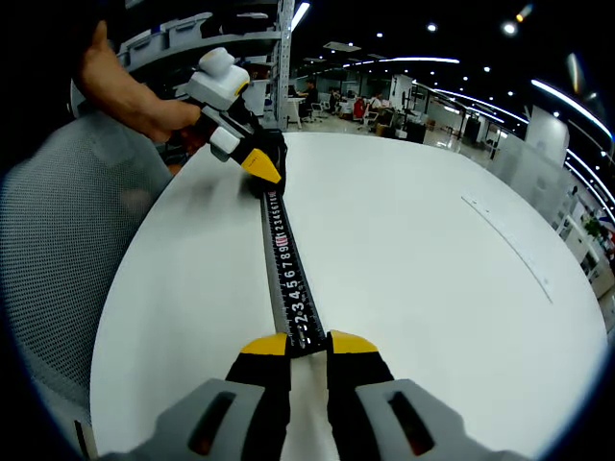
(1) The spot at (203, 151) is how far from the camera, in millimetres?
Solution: It's 453 millimetres away.
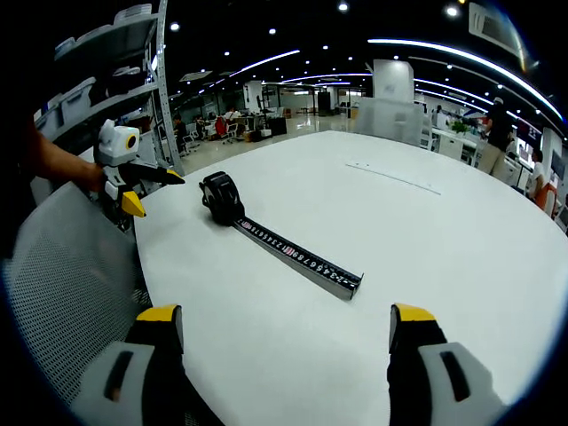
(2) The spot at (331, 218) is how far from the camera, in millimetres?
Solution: It's 323 millimetres away.
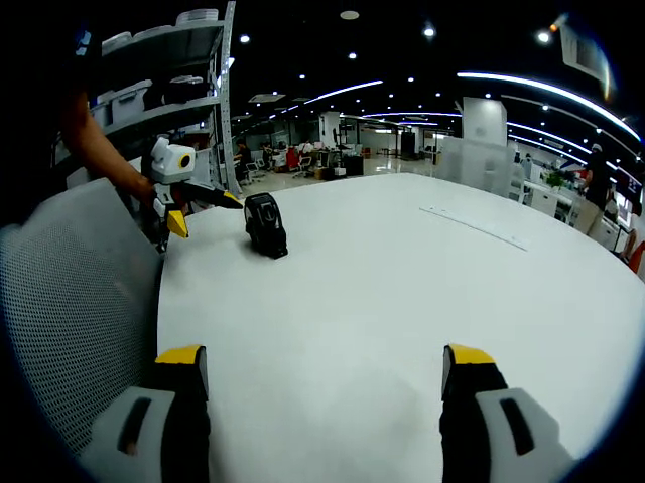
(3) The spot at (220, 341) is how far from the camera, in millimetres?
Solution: It's 177 millimetres away.
